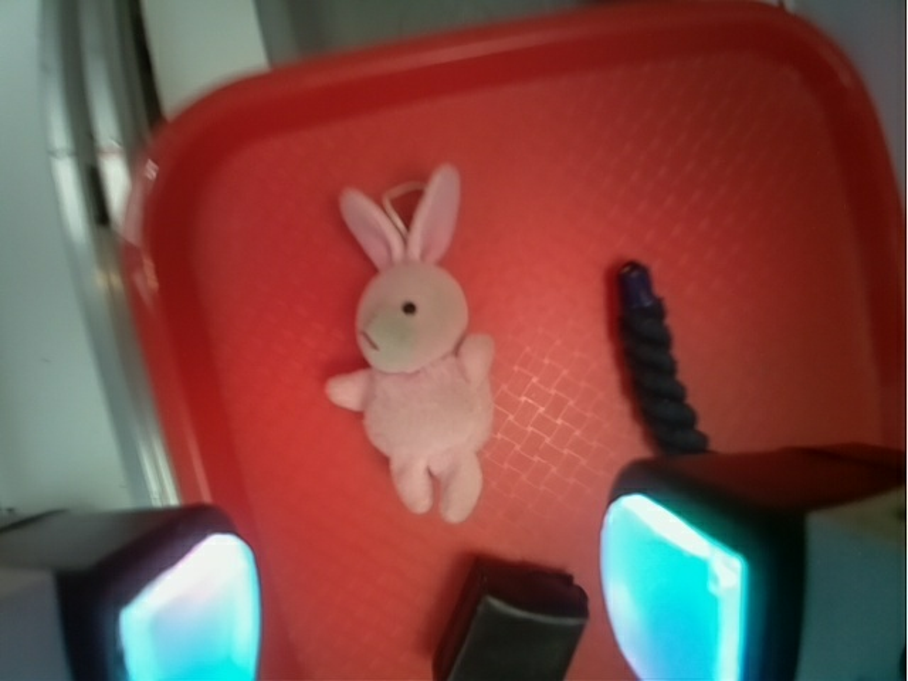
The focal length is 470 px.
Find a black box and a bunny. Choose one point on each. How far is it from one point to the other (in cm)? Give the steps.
Black box: at (514, 624), depth ≈ 14.8 cm
Bunny: at (420, 368), depth ≈ 13.7 cm
Gap in the image plane ≈ 8.9 cm
Depth gap = 14.8 - 13.7 = 1.1 cm
Distance = sqrt(gap in the image plane^2 + depth gap^2) = sqrt(8.9^2 + 1.1^2) = 9.0 cm
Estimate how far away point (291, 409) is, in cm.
16.1
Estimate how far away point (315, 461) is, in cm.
16.2
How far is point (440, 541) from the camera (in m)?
0.17
